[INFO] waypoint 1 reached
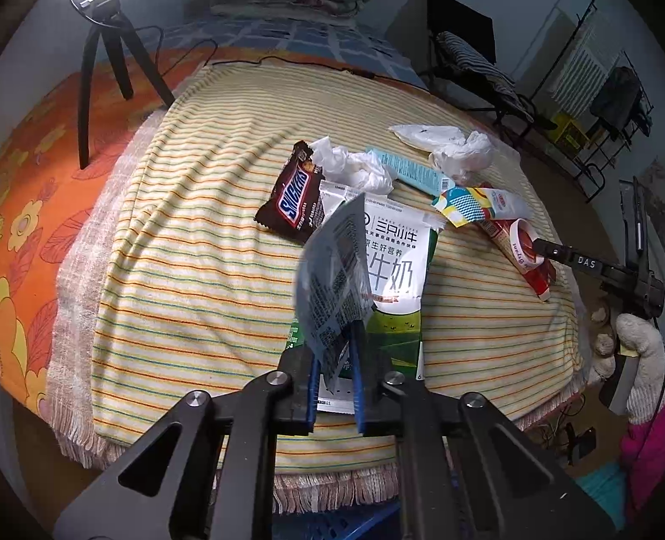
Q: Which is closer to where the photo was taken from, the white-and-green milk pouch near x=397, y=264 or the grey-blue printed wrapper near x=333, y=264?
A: The grey-blue printed wrapper
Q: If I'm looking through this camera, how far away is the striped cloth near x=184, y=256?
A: Roughly 15.5 centimetres
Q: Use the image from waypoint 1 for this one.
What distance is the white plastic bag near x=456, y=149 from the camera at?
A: Roughly 24.1 centimetres
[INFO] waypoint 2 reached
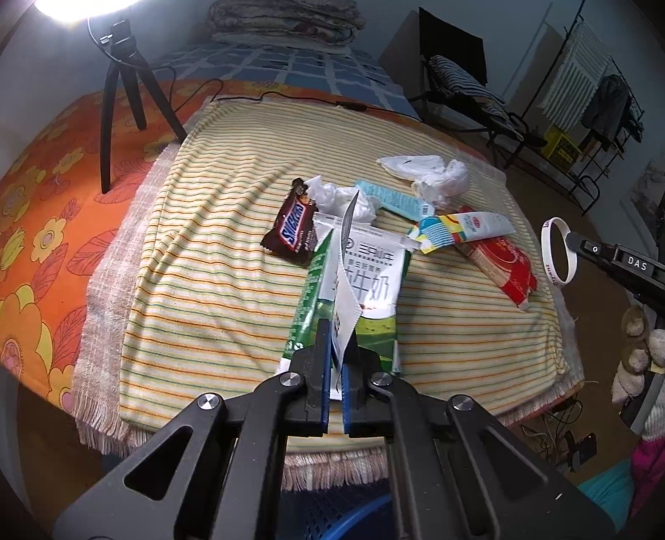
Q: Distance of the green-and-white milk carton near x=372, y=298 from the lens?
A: Roughly 19.1 centimetres
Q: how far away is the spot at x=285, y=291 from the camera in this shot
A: Roughly 21.0 centimetres
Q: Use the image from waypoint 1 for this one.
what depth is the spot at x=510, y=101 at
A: Roughly 75.5 centimetres
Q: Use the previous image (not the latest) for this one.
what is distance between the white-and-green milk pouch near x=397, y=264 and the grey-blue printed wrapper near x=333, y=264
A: Roughly 7.9 centimetres
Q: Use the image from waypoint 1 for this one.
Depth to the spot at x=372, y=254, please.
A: Roughly 16.1 centimetres
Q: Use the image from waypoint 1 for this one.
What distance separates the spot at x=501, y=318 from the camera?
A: Roughly 20.9 centimetres
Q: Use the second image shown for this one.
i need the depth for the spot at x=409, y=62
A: Roughly 132.3 centimetres
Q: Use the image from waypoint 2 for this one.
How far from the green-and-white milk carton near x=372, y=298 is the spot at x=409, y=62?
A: Roughly 188.9 centimetres
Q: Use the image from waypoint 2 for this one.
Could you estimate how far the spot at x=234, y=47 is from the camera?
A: Roughly 74.1 centimetres
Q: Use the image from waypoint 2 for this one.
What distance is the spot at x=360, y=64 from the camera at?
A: Roughly 92.2 centimetres
